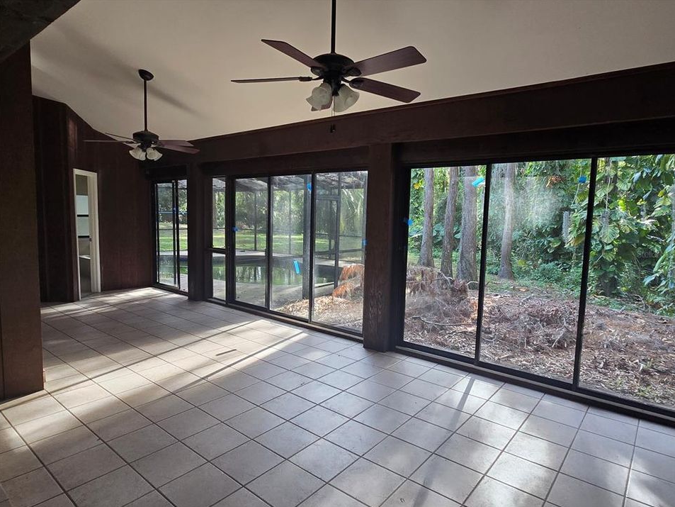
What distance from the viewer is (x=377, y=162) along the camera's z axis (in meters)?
4.31

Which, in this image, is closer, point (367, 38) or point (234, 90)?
point (367, 38)

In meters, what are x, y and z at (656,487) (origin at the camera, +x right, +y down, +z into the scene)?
(1.90, 1.39, 2.29)

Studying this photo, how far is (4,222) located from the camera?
3025 mm

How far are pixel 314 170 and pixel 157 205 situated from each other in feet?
13.6

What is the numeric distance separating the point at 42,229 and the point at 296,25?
5.56 meters

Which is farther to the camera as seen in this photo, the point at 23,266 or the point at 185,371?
the point at 185,371

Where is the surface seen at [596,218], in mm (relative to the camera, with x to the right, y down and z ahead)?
(2189, -294, 3262)

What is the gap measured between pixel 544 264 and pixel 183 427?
10.9ft

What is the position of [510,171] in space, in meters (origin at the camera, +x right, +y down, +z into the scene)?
(1.65, -0.78, 3.69)

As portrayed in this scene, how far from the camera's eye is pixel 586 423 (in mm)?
2989

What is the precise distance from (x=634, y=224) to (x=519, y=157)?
107 cm

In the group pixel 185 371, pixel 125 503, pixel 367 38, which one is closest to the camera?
pixel 125 503

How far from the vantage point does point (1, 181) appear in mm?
3010

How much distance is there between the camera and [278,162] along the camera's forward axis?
5493 millimetres

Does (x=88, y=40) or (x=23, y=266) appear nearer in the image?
(x=23, y=266)

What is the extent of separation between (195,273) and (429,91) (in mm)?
4869

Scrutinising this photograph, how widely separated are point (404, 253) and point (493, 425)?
2.01 m

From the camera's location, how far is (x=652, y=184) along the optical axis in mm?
3044

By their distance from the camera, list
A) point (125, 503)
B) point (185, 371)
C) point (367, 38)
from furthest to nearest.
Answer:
point (185, 371) → point (367, 38) → point (125, 503)

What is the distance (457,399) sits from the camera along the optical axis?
330 centimetres

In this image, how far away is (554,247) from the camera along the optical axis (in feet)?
11.5

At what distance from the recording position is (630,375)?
128 inches
